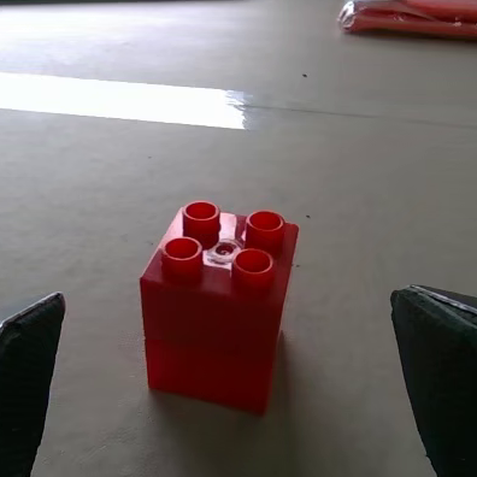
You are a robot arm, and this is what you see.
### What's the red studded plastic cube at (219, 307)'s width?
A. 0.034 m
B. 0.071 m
A.

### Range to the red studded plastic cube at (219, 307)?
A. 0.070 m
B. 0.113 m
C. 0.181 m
B.

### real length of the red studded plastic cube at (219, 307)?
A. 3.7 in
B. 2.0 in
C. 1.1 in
B.

